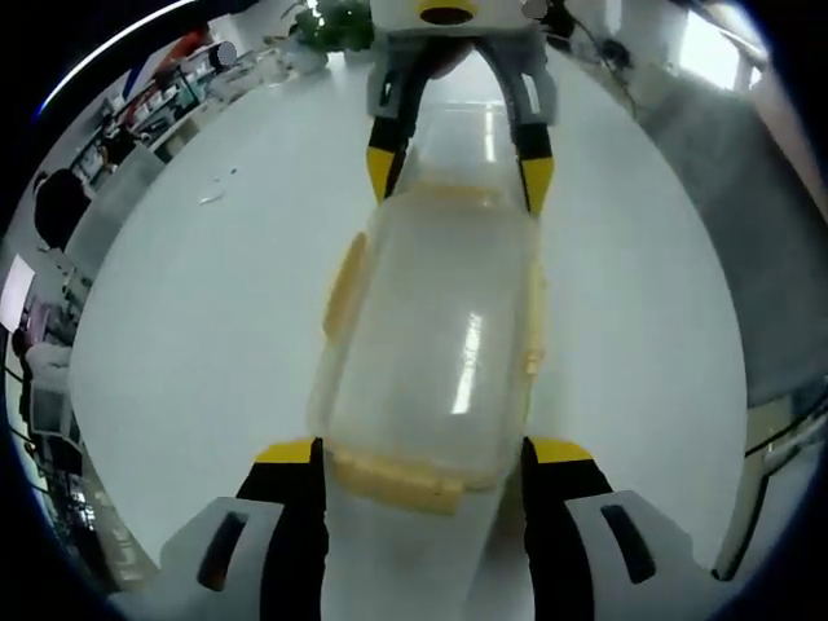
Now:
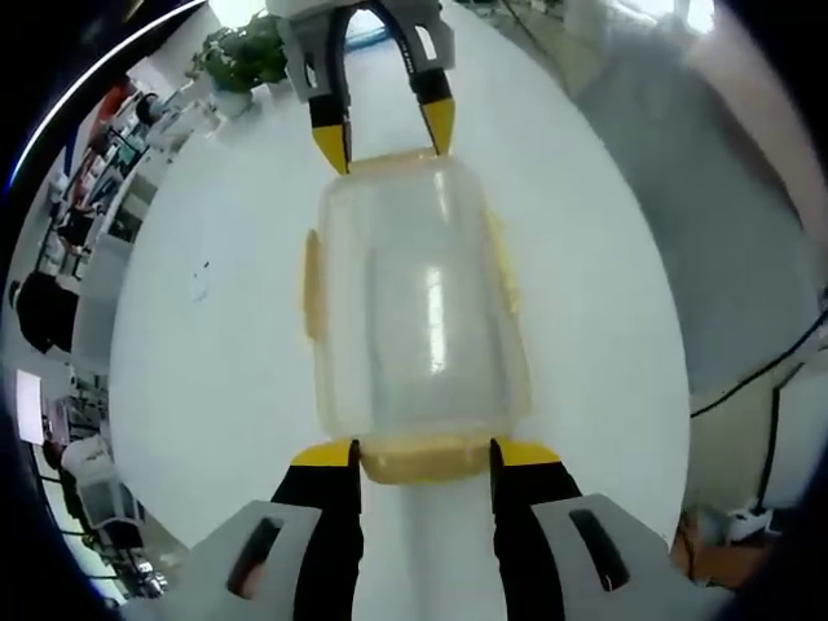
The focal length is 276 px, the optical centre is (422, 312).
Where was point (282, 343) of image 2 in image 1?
[284, 241]
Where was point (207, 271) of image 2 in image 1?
[232, 178]
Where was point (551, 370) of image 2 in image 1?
[627, 335]
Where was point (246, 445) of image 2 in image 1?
[189, 360]
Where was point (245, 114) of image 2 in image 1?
[315, 74]
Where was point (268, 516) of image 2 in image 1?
on the gripper
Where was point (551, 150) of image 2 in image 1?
[619, 146]
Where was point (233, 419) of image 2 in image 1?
[188, 325]
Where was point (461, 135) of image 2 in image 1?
hidden
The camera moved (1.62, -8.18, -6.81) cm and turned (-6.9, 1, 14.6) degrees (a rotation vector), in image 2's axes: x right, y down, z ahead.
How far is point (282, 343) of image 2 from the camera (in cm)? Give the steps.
In image 1: (284, 241)
Lens distortion: too large to triangulate
Depth ≈ 25.7 cm
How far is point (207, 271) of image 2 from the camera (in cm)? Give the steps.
In image 1: (232, 178)
Lens distortion: too large to triangulate
Depth ≈ 32.0 cm
